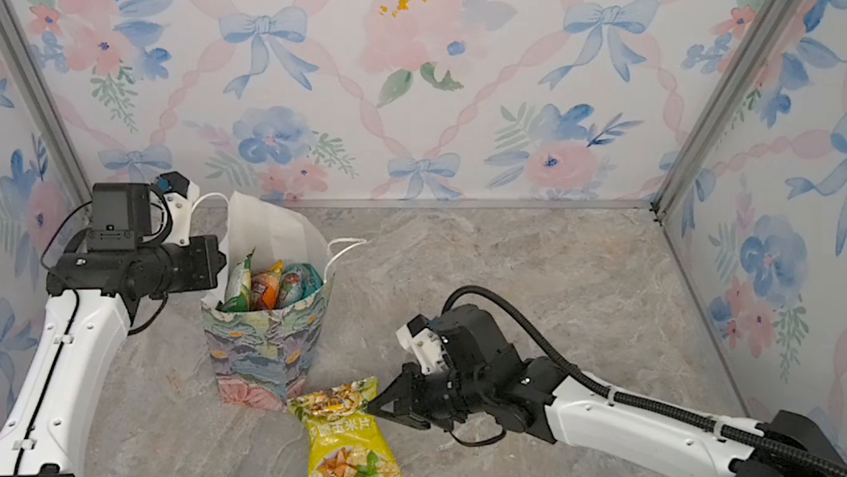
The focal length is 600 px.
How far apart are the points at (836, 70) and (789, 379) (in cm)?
45.8
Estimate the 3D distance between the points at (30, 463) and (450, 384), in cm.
45.7
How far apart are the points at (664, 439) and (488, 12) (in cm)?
71.4
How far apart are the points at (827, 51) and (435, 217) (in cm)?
65.1
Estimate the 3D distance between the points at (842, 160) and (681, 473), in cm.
60.4
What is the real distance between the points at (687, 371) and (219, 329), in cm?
76.8
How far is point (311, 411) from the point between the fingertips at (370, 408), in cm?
8.1
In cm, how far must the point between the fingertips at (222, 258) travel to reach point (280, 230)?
10.1
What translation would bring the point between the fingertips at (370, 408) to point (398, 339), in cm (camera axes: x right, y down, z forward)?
3.8, -9.5, -0.6
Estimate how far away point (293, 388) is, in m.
0.914
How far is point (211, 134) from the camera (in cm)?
114.2
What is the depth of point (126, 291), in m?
0.569
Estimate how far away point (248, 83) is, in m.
1.062
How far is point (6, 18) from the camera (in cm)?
92.7
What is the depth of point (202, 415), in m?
0.943
